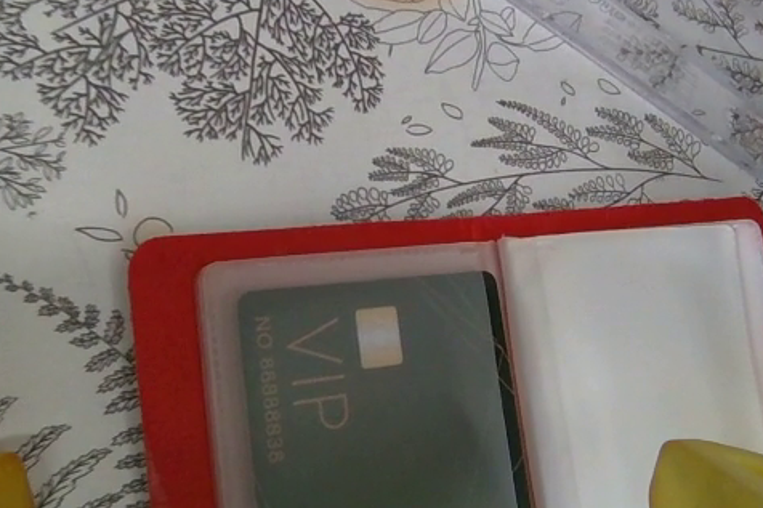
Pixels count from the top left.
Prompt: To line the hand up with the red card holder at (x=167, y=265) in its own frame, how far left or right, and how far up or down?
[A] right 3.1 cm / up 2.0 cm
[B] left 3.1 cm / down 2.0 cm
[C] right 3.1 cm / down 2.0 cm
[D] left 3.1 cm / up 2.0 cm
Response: [D]

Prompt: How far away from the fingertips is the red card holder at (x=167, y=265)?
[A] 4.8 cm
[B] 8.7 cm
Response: [A]

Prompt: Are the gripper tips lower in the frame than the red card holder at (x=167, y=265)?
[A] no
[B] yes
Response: [B]

